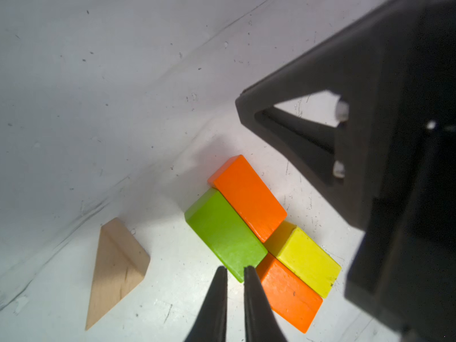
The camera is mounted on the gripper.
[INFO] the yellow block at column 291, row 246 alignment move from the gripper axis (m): 0.043 to the right, 0.033 down
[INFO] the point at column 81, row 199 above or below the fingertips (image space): above
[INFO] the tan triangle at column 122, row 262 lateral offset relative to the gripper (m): 0.072 to the left
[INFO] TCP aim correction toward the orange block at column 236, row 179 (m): 0.002 to the left, 0.017 up
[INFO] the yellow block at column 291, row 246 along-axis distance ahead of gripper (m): 0.049
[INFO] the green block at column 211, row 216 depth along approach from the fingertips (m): 0.044
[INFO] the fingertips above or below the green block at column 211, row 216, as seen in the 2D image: below
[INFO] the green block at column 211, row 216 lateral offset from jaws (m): 0.019 to the left
